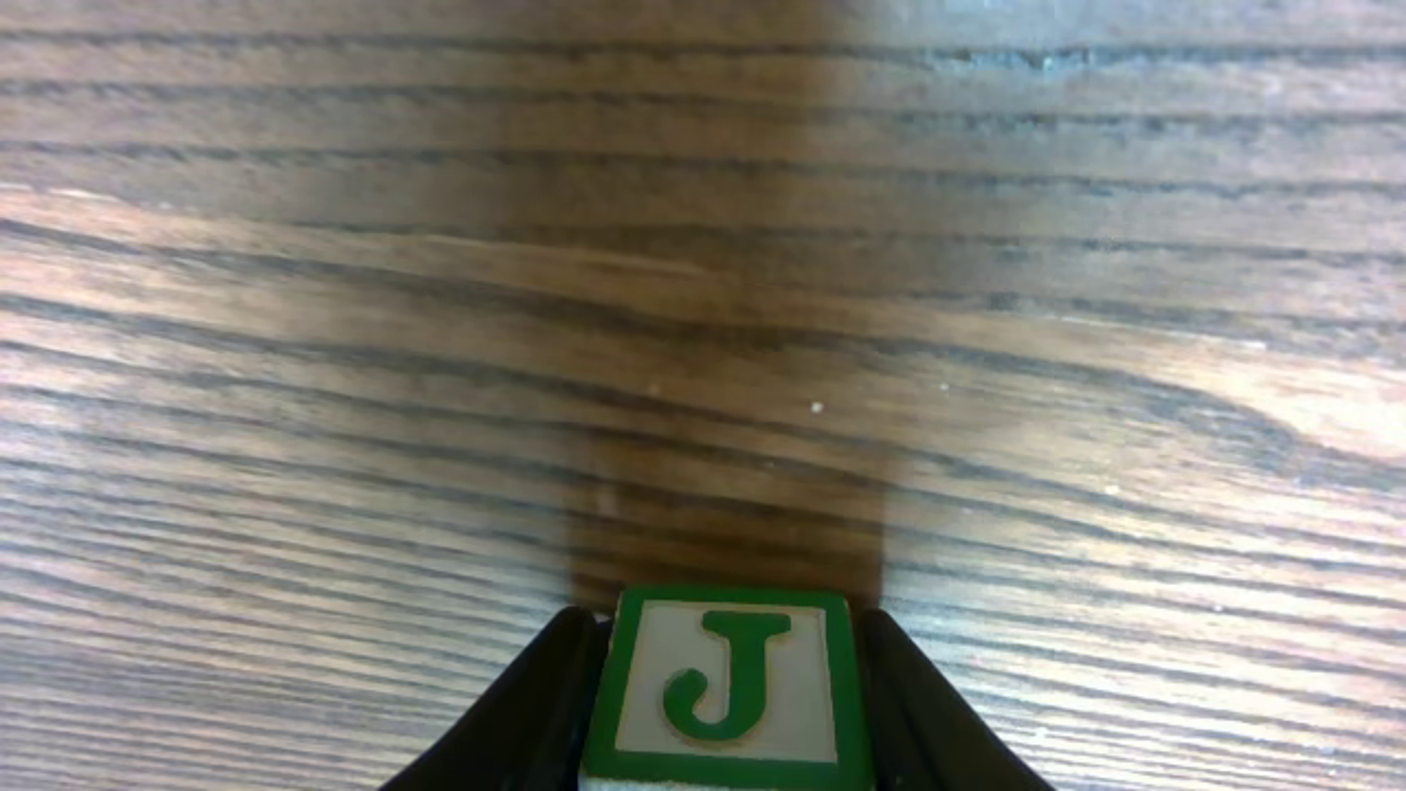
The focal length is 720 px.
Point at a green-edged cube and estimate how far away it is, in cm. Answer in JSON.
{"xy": [730, 710], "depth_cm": 7.8}
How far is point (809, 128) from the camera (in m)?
0.070
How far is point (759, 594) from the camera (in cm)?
9.3
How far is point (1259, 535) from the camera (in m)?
0.088
